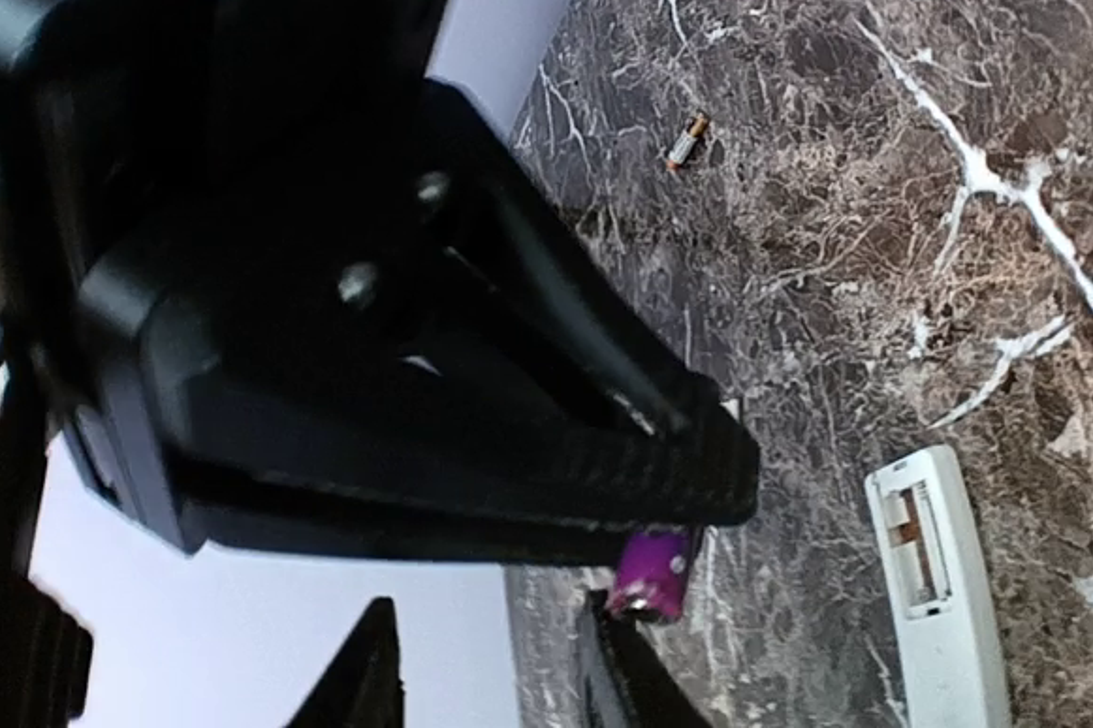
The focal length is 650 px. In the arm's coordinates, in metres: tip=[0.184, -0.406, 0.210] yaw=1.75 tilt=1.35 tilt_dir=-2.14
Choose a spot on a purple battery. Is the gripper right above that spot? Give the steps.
Purple battery: pixel (653, 567)
Going straight down, the gripper lands at: (1062, 482)
Error right in the image ≈ 0.023 m, ignoring height (the point only appears left of the landing spot because of the viewpoint)
Error up in the image ≈ 0.010 m, ignoring height (the point only appears below the landing spot because of the viewpoint)
Image right, in the arm's axes = (cos(yaw), sin(yaw)) = (cos(1.75), sin(1.75)) = (-0.178, 0.984)
Image up, in the arm's axes = (-sin(yaw), cos(yaw)) = (-0.984, -0.178)
Move = error right · image right + error up · image up = 0.023 · (-0.178, 0.984) + 0.010 · (-0.984, -0.178) = (-0.014, 0.021) m
Target = tip + move = (0.184, -0.406) + (-0.014, 0.021) = (0.170, -0.385) m
Length of the move = √((-0.014)² + 0.021²) = 0.025 m
Lined up (within 0.02 m)? 0.025 ≥ 0.02, so no
